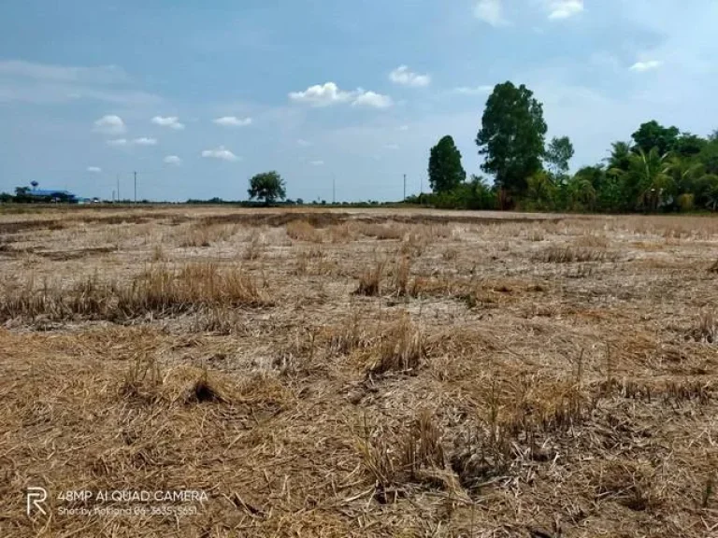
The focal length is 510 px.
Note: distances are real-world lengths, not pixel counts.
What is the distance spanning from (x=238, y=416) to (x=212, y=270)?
3790 mm

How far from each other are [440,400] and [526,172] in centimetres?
5254

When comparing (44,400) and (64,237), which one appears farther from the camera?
(64,237)

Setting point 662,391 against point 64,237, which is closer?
point 662,391

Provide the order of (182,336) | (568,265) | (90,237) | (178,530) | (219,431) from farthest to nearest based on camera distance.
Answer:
(90,237)
(568,265)
(182,336)
(219,431)
(178,530)

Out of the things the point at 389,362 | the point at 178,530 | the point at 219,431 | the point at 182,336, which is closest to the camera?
the point at 178,530

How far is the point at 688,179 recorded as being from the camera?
42000 mm

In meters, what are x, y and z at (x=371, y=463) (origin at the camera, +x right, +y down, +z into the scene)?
(0.07, 1.03, 2.66)

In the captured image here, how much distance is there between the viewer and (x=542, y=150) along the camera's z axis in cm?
5275

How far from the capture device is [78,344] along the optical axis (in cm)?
453

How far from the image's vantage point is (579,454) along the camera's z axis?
2.79 metres

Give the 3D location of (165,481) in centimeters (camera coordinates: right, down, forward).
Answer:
(-100, 110, 261)

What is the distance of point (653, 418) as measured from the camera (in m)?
3.12

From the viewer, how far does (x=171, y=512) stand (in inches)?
94.9

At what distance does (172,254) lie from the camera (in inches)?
452

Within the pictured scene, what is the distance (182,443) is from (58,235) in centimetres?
1723

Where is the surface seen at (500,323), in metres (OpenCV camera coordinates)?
(1.43, 0.55, 5.11)

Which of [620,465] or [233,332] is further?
[233,332]

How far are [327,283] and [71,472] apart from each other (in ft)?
16.7

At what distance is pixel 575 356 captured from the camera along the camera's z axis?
418 centimetres

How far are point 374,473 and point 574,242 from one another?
1229 centimetres

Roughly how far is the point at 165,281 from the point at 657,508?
525cm

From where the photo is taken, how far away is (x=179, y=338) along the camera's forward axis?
4.70m
